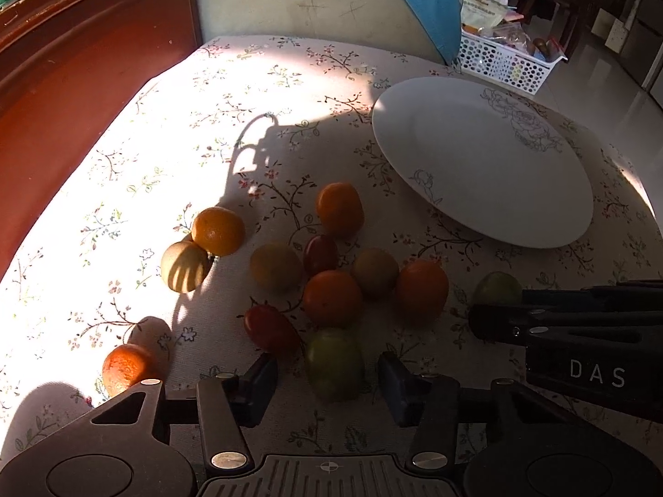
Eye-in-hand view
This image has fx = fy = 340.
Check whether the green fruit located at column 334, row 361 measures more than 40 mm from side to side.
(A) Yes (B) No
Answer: B
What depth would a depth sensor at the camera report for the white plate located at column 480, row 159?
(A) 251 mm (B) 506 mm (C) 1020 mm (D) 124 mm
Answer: A
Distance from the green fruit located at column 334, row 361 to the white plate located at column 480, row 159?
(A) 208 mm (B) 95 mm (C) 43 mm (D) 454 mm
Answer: A
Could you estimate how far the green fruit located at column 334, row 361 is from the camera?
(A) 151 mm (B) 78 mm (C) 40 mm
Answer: A
